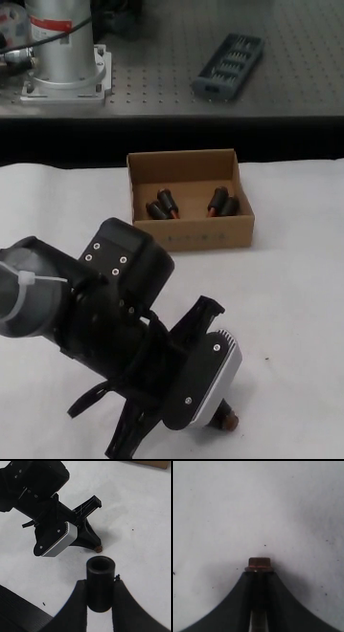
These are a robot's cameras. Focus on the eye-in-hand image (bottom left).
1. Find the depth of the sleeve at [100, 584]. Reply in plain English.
Depth: 0.101m.
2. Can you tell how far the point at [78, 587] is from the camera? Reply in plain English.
Maybe 0.106m.
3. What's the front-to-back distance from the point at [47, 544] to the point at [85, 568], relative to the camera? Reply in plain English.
0.128m, approximately.
